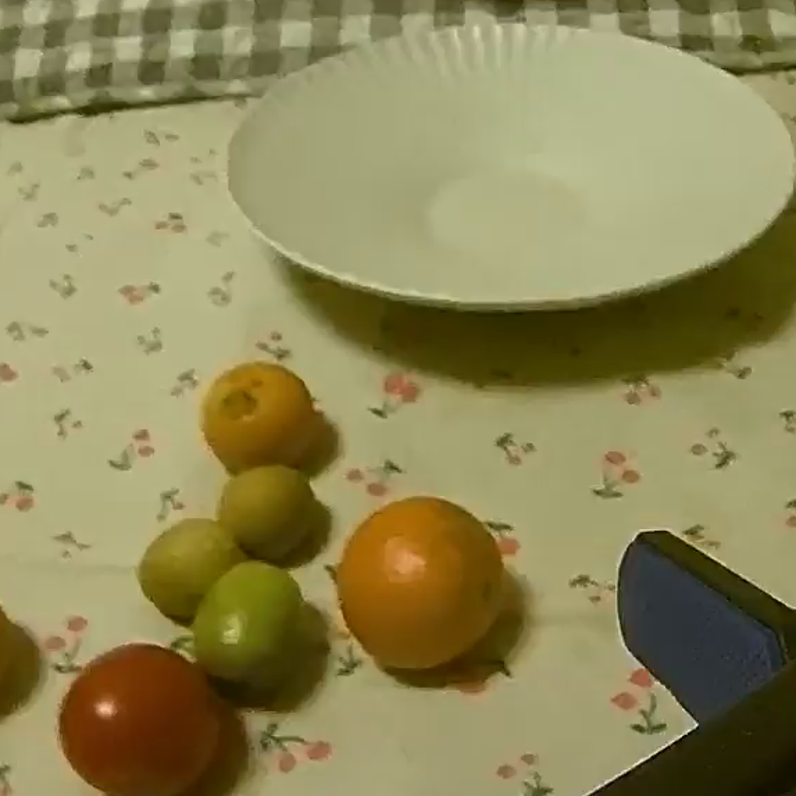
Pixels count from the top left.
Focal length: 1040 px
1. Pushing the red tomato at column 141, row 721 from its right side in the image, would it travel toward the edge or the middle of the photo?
the edge
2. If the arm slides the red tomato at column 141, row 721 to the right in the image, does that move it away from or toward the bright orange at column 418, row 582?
toward
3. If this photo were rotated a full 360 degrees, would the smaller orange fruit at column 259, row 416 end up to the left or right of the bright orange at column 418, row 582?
left
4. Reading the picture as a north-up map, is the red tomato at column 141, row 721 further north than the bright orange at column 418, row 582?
no
